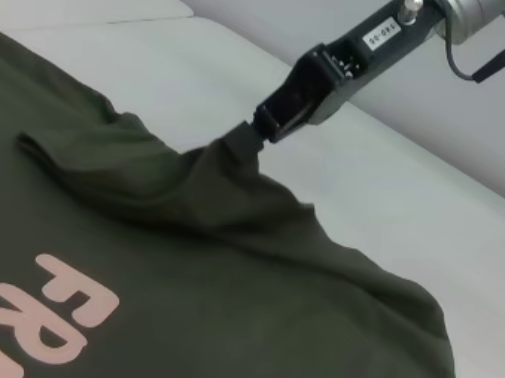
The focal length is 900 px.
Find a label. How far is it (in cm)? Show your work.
Location: (386, 29)
Opposite edges: (366, 45), (396, 23)
Apparent size = √((396 - 366)² + (45 - 23)²) = 37 px
Actual size ≈ 2.2 cm
Distance = focal length · actual size / apparent size = 900 · 2.2 / 37 = 53.5 cm
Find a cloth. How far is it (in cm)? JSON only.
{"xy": [9, 252], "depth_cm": 43.6}
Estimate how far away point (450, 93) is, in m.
0.888
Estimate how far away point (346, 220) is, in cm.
65.1
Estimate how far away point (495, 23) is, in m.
0.860
